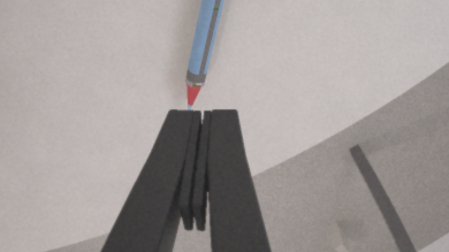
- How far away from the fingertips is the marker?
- about 100mm
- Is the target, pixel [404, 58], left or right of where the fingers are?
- right
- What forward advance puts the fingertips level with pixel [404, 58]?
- about 127mm
